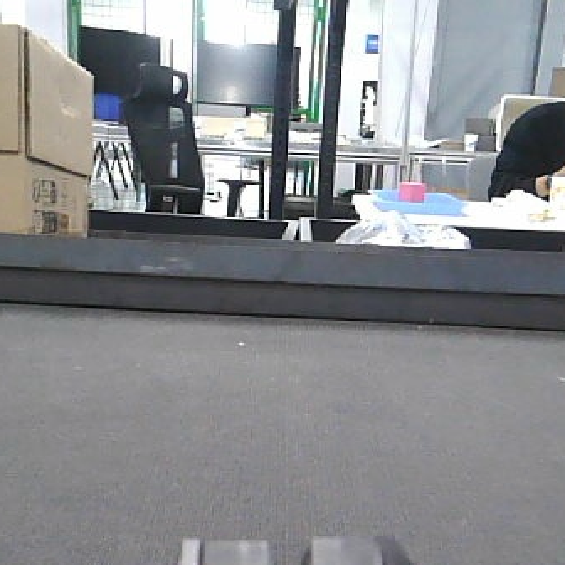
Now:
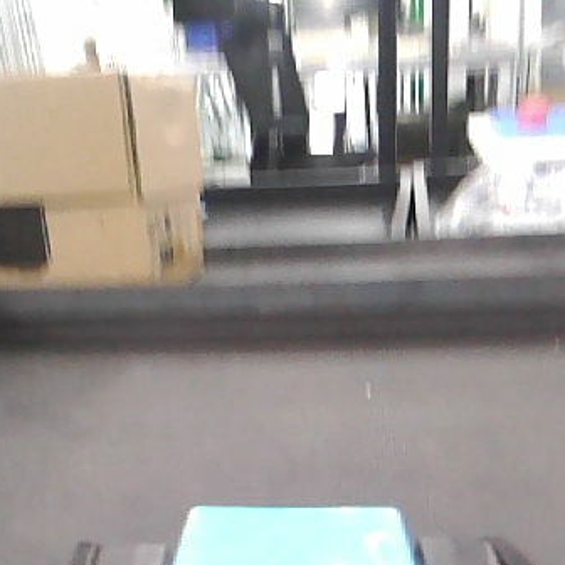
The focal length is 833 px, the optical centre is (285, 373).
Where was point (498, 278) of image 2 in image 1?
[371, 258]
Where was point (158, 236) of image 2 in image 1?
[43, 198]
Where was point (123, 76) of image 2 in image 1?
[23, 30]
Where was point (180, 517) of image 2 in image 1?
[40, 412]
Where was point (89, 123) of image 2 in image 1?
out of view
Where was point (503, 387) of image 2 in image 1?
[370, 349]
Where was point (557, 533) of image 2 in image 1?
[410, 440]
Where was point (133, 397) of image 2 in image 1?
[1, 334]
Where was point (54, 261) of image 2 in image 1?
out of view
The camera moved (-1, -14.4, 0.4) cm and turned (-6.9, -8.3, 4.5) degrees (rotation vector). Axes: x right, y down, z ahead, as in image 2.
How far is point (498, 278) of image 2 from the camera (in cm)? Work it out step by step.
In image 1: (371, 258)
Lens distortion: small
Corrected for the turn = (371, 258) rotated by (6.9, 8.3, -4.5) degrees = (486, 137)
Disparity in y = 137 - 278 = -141 px
Pixels from centre = 137 - 373 = -236 px
Depth = (focal length · move down - pixels from centre · move ahead) / disparity = (833 · (-14.4) - (-236) · 0.4) / (-141) = (-11995.2 - (-94.4)) / (-141) = -11900.8 / (-141) = 84.4 cm
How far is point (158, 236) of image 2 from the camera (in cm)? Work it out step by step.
In image 1: (43, 198)
Lens distortion: small
Corrected for the turn = (43, 198) rotated by (6.9, 8.3, -4.5) degrees = (147, 113)
Disparity in y = 113 - 236 = -123 px
Pixels from centre = 113 - 373 = -260 px
Depth = (focal length · move down - pixels from centre · move ahead) / disparity = (833 · (-14.4) - (-260) · 0.4) / (-123) = (-11995.2 - (-104)) / (-123) = -11891.2 / (-123) = 96.7 cm
